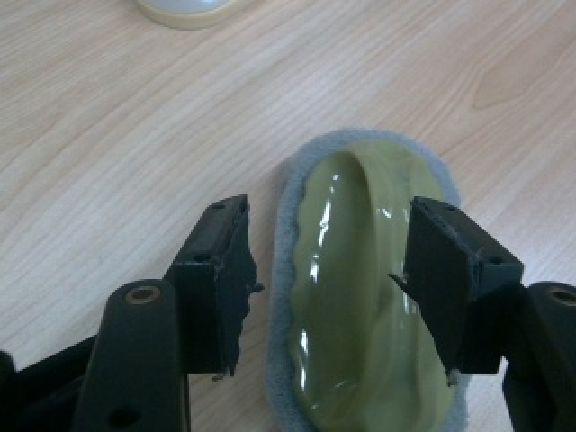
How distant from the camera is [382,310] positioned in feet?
0.413

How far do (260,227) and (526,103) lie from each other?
164 millimetres

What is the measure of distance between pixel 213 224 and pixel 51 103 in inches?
6.26

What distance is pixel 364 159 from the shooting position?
142 mm

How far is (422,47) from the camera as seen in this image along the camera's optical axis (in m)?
0.222

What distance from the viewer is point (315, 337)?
0.139 m

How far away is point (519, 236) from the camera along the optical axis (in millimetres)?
189

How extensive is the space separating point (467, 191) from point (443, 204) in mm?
112

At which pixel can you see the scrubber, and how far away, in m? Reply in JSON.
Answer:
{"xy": [357, 297], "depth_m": 0.134}

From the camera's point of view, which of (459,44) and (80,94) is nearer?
(80,94)

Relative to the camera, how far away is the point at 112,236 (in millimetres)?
177

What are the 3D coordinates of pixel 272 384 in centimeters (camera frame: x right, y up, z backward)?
(-0.6, -6.2, -14.3)

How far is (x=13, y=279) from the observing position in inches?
6.64

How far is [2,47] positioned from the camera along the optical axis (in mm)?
207

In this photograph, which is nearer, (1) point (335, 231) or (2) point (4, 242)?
(1) point (335, 231)

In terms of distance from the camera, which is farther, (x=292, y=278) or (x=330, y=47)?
(x=330, y=47)

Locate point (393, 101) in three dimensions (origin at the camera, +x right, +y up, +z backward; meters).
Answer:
(0.057, 0.061, -0.209)

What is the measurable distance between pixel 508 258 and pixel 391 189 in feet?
0.202
